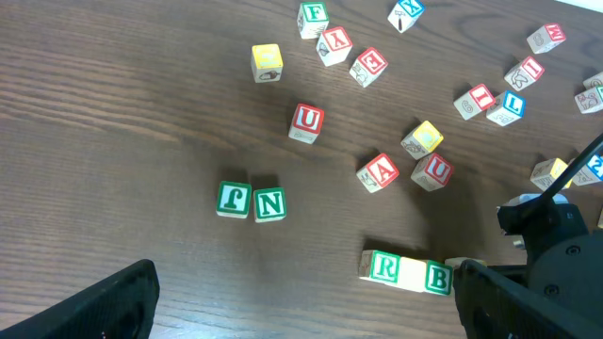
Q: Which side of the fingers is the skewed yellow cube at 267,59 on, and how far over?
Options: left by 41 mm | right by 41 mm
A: left by 41 mm
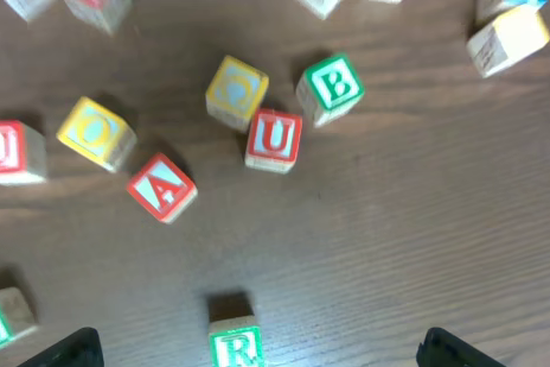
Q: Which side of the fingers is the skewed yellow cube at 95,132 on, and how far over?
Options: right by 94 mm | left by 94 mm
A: left by 94 mm
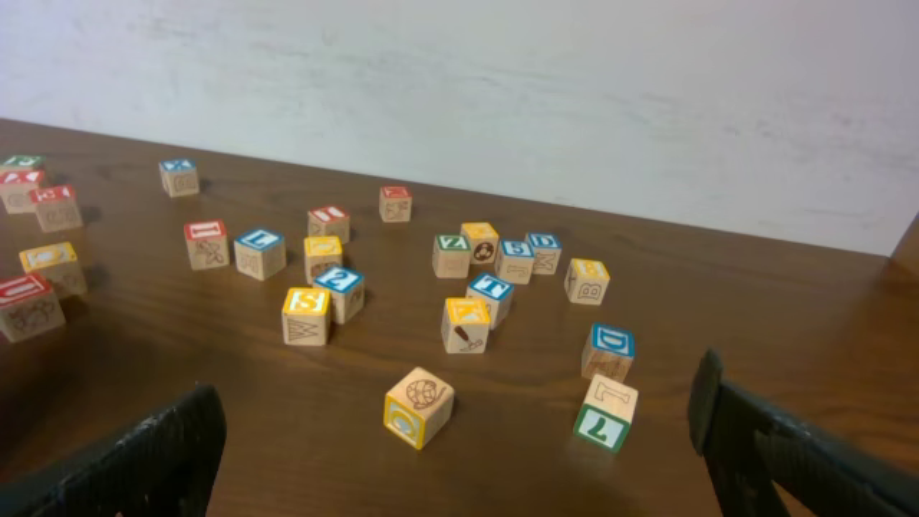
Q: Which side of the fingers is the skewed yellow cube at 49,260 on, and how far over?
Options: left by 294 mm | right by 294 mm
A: left by 294 mm
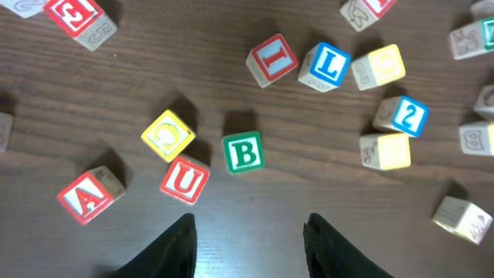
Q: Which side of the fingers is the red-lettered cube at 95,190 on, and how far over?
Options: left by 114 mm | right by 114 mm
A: left by 114 mm
